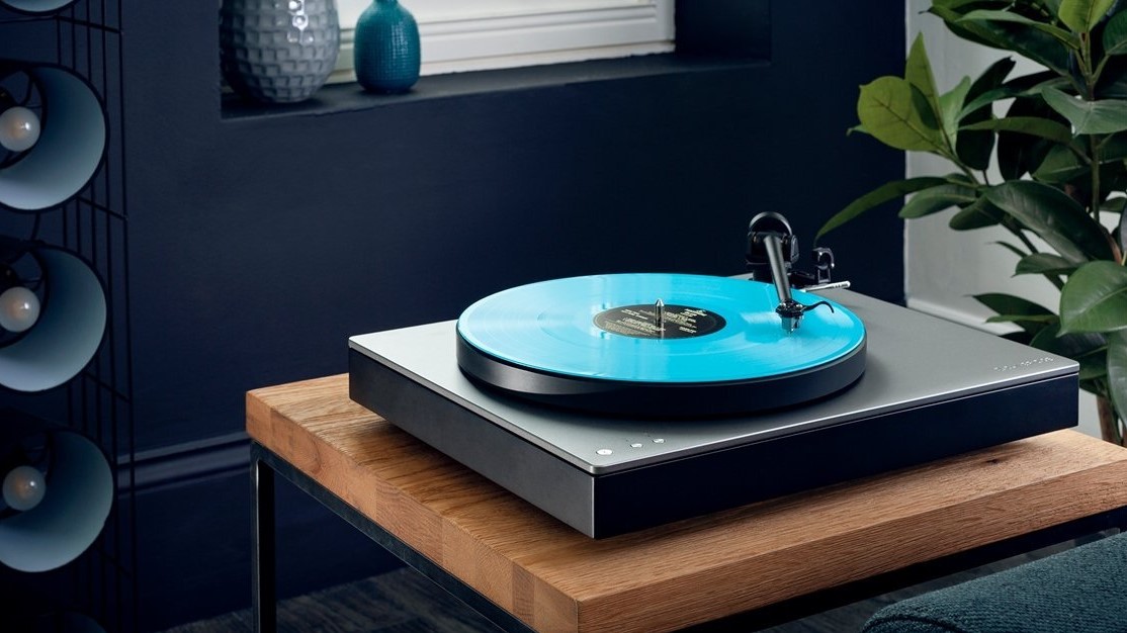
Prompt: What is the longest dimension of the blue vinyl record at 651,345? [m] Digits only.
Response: 0.29

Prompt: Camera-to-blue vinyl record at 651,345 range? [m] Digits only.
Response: 1.51

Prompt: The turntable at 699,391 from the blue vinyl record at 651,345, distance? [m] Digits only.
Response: 0.08

